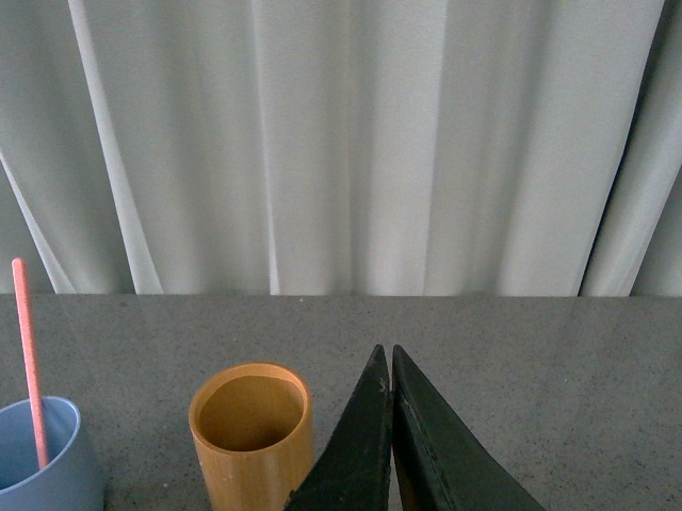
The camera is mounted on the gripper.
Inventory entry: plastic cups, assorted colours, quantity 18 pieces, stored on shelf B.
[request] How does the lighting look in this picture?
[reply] The lighting is soft and fairly even, with no harsh glare.
[request] How far does the cup at <66, 478> lie from the point of view of this shot?
[reply] 28.9 cm
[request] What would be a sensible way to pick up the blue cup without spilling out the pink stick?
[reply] Grip its side and keep it upright
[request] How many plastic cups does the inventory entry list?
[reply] The entry lists 18 pieces.
[request] Which is closer to the camera if you compare pixel <33, 148> and the holder at <252, 435>?
[reply] the holder at <252, 435>
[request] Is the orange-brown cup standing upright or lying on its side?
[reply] Standing upright
[request] How far is the point at <30, 361> from where the picture was taken?
[reply] 31.3 cm
